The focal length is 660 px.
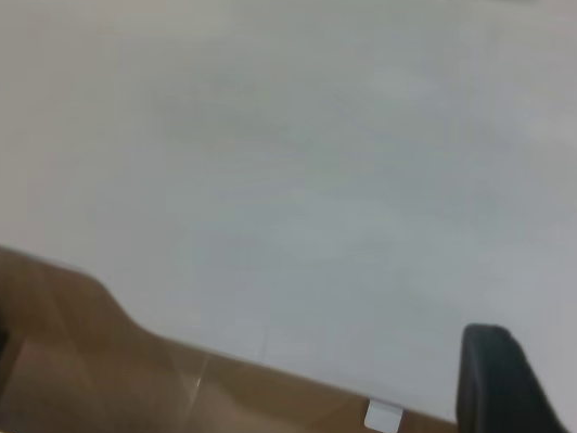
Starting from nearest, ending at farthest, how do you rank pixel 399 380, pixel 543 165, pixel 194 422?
pixel 399 380 < pixel 543 165 < pixel 194 422

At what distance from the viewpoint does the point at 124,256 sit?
16.41 inches

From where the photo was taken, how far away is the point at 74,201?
426 mm

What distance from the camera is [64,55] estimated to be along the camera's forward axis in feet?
1.497

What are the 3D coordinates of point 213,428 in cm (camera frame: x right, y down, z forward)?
(-12.4, 34.8, 109.7)

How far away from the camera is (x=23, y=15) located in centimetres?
46.5

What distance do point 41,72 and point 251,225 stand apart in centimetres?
17.9

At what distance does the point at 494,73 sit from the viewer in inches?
18.10

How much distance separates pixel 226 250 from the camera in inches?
16.51

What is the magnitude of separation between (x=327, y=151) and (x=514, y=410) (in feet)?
1.159

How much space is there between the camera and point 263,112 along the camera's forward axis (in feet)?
1.468

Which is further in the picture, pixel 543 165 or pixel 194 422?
pixel 194 422

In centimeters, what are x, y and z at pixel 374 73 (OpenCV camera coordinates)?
(6.0, -10.0, 45.8)

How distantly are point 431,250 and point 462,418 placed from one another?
0.305 m

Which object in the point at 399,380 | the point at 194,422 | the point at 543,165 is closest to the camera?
the point at 399,380

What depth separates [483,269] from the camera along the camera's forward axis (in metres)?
0.419

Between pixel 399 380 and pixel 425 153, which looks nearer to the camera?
pixel 399 380

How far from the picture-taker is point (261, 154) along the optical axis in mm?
439

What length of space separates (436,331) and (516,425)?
32.6cm

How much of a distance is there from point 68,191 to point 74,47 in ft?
0.345

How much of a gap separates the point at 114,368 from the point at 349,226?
0.813 m

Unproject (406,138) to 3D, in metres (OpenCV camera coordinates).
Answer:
(0.080, -0.053, 0.444)
